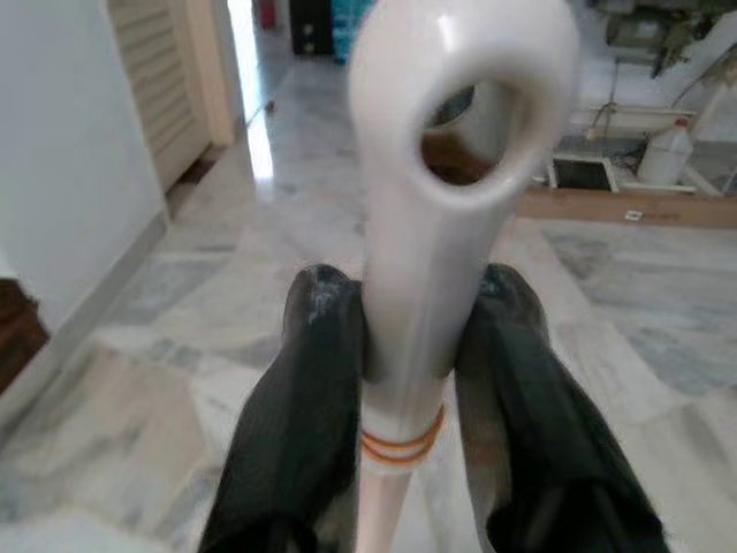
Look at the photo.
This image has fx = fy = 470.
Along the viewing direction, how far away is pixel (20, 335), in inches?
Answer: Maybe 35.4 inches.
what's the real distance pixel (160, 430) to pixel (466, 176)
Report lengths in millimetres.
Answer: About 993 millimetres apart.
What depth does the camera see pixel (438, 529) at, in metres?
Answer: Estimated at 0.781 metres.
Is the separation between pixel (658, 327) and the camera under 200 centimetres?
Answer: Yes
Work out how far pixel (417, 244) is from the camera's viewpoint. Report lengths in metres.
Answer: The camera is 0.069 metres from pixel (417, 244).
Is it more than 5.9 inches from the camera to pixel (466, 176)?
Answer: No
